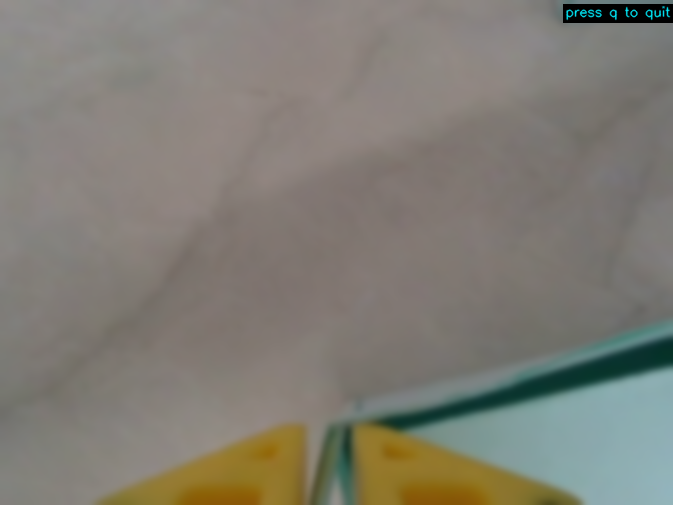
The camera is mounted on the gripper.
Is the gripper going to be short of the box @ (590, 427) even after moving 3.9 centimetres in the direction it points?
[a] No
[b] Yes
[a]
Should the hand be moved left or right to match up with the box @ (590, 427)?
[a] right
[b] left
[a]
